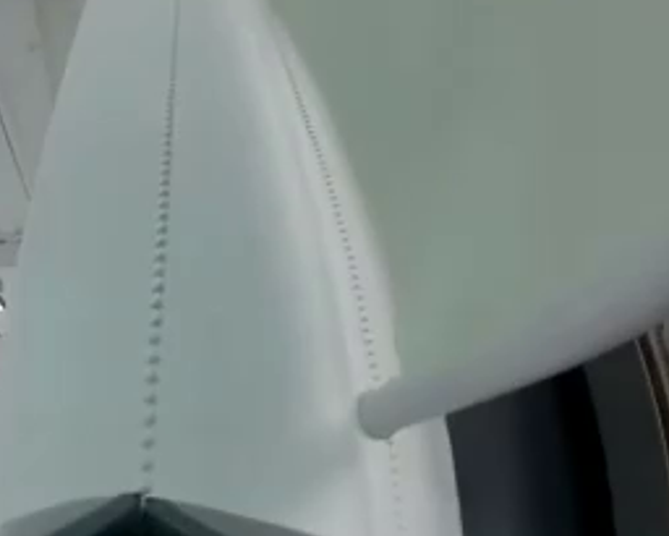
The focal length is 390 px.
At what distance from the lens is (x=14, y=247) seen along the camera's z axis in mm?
2112

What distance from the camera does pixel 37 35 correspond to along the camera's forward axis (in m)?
1.188

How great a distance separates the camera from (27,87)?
1332mm

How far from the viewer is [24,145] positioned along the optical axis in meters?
1.549

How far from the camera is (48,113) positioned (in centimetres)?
148.0

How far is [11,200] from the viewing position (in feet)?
5.883

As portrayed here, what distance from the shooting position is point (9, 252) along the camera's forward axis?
6.837ft

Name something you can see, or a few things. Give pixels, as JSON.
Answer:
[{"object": "bead chain", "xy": [165, 173]}]
